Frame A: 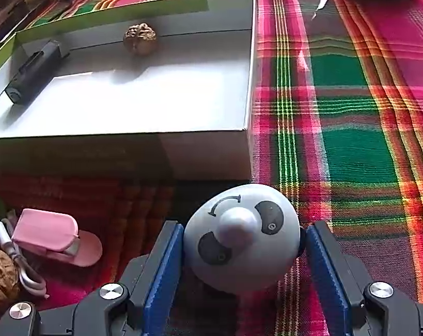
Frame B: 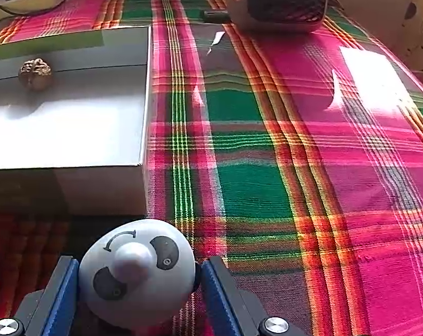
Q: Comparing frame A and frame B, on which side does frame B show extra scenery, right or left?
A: right
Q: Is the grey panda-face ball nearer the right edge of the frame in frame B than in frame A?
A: no
